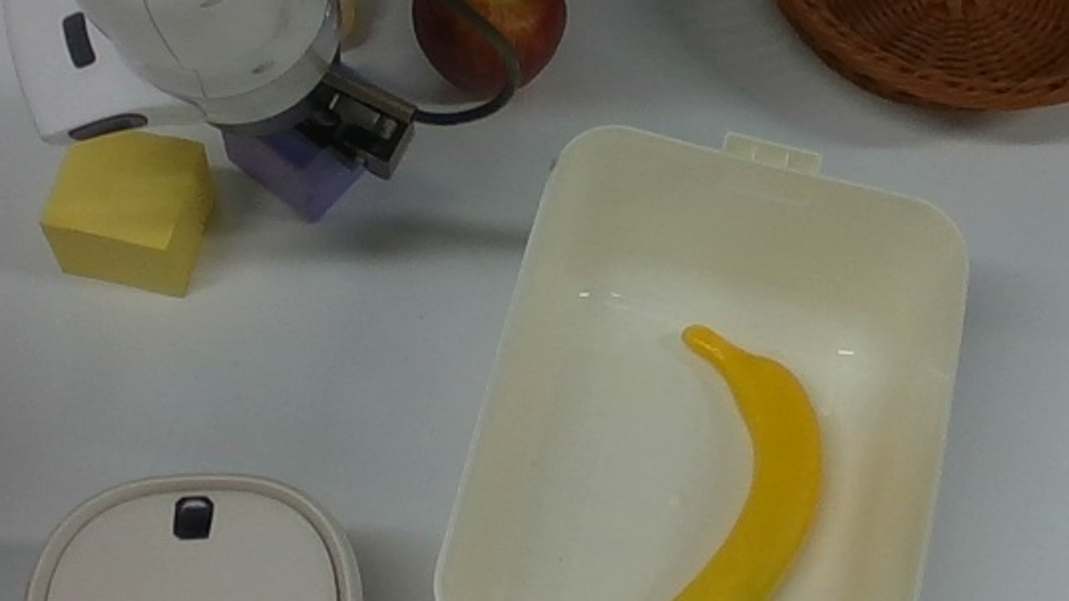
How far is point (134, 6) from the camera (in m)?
0.566
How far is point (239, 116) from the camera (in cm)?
70.4
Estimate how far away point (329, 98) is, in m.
0.775
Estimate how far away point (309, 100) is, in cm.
74.9
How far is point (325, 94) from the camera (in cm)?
76.5
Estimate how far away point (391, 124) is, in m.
0.791
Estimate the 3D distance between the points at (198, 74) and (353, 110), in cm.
14.9
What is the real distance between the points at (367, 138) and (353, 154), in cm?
5.1
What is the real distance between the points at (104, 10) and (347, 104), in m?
0.224
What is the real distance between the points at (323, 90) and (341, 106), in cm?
3.4
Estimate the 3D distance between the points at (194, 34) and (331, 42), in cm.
12.1
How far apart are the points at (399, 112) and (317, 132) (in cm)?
5.3
